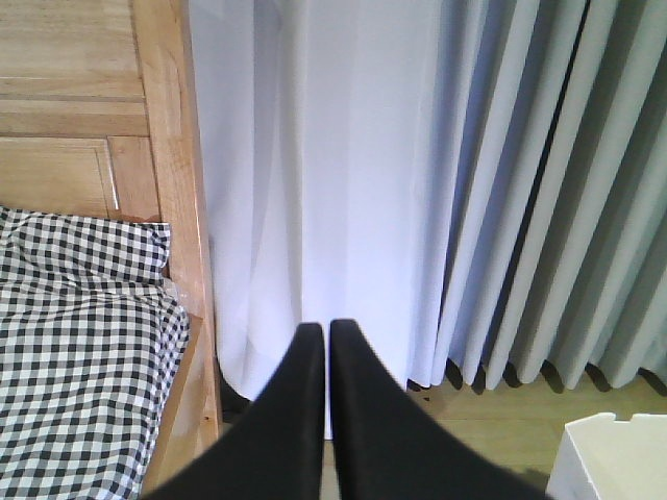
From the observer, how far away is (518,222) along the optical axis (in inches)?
43.01

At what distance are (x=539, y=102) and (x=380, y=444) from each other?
102.1cm

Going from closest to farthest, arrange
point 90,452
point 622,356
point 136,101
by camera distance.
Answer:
1. point 90,452
2. point 136,101
3. point 622,356

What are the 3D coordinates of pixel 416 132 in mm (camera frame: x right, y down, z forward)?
(164, -166, 897)

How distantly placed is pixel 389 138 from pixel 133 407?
0.580 metres

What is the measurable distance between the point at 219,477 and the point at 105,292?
30.46 inches

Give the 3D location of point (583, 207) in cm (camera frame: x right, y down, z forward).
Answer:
(54.9, -4.3, 109.2)

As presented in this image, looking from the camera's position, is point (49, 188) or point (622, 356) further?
point (622, 356)

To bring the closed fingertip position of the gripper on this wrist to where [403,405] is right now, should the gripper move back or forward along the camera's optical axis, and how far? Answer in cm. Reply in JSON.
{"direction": "back", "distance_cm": 3.8}

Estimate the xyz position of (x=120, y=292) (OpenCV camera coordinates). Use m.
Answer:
(-0.303, 0.096, 0.778)

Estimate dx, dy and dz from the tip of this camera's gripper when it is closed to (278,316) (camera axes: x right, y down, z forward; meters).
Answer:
(-0.084, 0.142, 0.884)

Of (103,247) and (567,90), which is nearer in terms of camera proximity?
(103,247)

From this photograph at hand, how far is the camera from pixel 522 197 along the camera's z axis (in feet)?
3.490

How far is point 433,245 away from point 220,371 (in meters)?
0.514

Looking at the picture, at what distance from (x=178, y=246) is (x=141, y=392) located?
28.4cm

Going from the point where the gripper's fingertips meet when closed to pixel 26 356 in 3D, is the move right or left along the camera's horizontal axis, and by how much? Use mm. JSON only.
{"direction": "left", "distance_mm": 367}

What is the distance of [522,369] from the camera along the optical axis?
132.4 cm

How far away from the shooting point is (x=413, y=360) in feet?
4.173

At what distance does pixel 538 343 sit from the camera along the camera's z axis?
50.31 inches

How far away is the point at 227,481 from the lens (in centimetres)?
6.1

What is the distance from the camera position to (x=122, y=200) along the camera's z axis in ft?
2.747

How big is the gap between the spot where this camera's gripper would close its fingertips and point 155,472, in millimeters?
645

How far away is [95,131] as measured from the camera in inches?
30.68

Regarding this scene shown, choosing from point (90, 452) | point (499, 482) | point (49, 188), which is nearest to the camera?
point (499, 482)

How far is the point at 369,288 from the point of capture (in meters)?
1.014

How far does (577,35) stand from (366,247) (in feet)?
1.744
